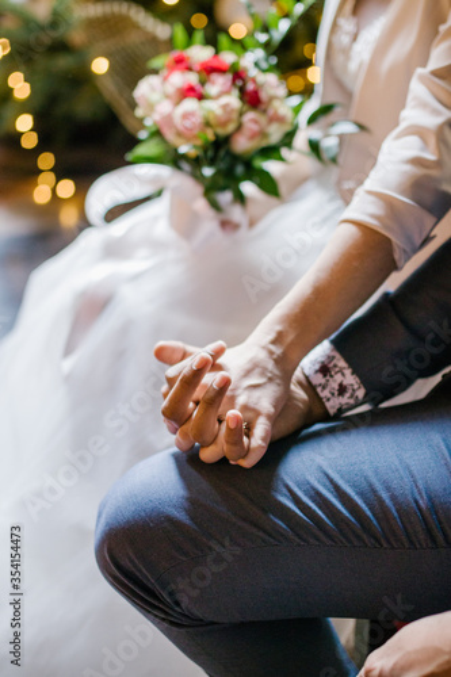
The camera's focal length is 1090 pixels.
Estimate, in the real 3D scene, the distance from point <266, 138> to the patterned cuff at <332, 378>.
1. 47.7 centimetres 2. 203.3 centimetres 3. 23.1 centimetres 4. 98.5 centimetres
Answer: 1.
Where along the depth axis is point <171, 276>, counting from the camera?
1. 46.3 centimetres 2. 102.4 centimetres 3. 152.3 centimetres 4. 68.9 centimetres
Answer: 3.
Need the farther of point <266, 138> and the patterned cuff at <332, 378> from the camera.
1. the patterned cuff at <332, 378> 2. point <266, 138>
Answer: 2.
